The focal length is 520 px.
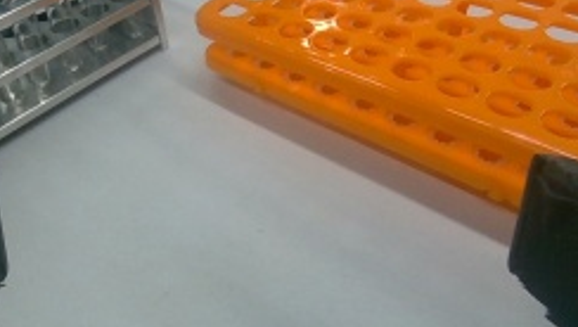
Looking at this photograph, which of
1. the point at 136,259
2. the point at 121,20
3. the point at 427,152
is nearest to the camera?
the point at 136,259

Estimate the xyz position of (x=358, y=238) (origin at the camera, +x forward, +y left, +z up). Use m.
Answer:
(0.243, -0.031, -0.035)

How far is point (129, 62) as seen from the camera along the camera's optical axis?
0.350 metres

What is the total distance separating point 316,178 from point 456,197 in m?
0.067

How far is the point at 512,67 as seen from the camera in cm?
25.2

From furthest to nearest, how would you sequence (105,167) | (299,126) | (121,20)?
1. (121,20)
2. (299,126)
3. (105,167)

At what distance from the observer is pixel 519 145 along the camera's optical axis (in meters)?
0.221

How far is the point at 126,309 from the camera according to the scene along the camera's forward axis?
8.44 inches

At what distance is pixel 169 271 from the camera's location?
0.228m

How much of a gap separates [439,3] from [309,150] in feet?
0.361

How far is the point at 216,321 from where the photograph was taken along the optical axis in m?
0.212

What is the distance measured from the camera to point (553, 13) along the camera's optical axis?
283mm

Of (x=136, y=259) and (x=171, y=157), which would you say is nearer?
(x=136, y=259)

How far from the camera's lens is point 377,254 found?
0.236m

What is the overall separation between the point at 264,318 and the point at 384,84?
119 millimetres

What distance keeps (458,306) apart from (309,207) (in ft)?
0.260

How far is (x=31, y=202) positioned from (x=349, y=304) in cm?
17.0

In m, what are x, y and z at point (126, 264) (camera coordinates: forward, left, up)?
(0.231, 0.076, -0.047)

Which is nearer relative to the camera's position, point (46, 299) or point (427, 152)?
point (46, 299)

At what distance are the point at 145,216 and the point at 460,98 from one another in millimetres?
156

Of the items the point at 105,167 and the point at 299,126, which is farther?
the point at 299,126

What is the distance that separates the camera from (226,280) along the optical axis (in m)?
0.225

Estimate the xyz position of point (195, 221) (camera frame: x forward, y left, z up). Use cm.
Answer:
(25.0, 4.6, -2.9)
